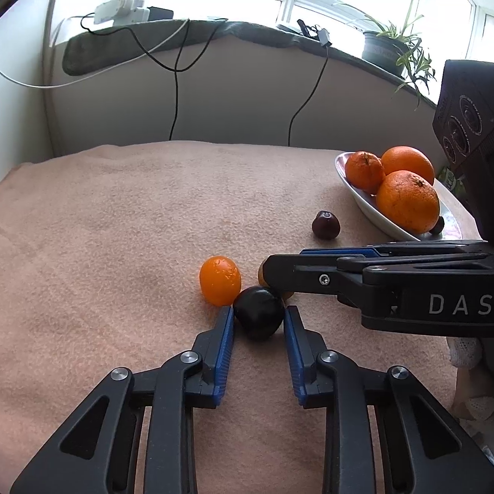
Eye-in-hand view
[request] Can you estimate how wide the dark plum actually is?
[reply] Around 0.027 meters
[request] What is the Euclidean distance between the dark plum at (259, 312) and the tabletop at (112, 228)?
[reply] Around 0.131 meters
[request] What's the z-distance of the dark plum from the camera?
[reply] Around 0.113 meters
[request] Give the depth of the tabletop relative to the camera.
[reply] Around 0.155 meters
